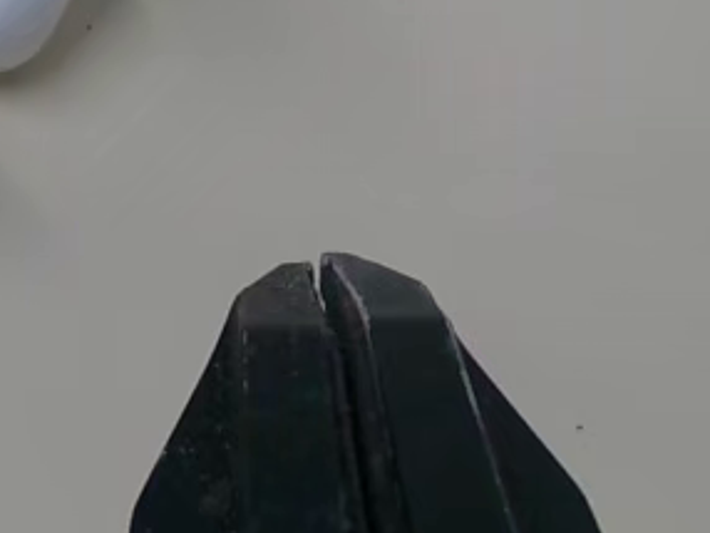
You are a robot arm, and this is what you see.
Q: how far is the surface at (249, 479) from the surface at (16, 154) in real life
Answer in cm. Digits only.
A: 11.9
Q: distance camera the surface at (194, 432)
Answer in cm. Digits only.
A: 7.0
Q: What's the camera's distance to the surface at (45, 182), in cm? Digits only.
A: 16.4
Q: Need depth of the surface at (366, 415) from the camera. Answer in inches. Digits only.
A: 2.8
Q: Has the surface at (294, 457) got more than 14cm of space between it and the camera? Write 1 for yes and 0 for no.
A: 0
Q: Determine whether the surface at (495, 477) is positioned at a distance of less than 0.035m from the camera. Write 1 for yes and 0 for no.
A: 0
